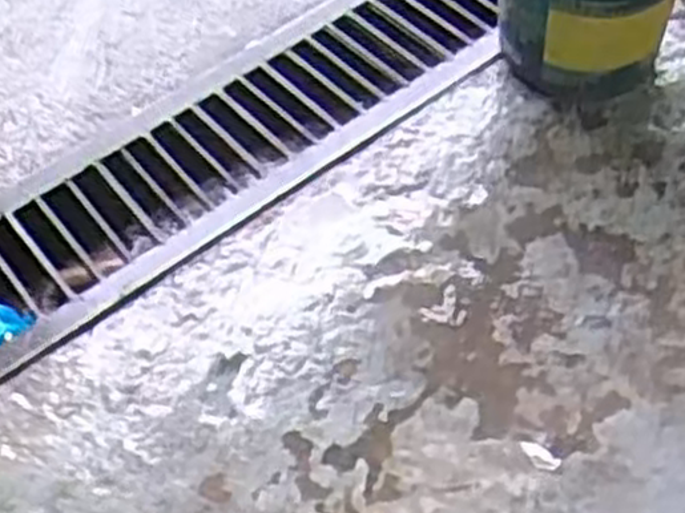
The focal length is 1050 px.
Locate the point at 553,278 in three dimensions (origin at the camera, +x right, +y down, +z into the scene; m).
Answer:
(0.305, 0.030, 1.541)

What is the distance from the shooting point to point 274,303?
1.55 meters

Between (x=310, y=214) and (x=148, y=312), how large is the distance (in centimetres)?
29.1

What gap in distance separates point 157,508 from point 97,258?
47.0 centimetres

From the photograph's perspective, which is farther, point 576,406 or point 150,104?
point 150,104

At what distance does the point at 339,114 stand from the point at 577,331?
1.956ft

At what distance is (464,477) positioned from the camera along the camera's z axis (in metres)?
1.37

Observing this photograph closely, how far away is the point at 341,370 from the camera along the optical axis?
4.832 feet

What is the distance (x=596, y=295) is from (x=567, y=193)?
0.18 meters

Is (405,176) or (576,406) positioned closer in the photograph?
(576,406)

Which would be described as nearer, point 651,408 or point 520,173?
point 651,408

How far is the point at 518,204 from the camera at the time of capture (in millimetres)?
1613

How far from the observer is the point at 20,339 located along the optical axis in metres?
1.54

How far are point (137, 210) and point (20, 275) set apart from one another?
0.21 metres

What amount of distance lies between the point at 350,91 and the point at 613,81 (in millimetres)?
450

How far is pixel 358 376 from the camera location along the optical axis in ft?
4.81

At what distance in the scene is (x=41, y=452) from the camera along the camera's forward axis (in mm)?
1438

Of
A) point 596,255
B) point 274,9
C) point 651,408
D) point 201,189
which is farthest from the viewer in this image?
point 274,9

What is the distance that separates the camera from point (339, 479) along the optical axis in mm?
1383

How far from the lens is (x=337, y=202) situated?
1.65m

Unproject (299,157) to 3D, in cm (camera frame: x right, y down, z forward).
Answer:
(-7.3, -16.9, 178.3)

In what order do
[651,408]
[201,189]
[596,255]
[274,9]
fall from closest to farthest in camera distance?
[651,408]
[596,255]
[201,189]
[274,9]

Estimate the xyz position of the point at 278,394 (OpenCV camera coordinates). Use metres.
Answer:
(-0.087, 0.185, 1.459)
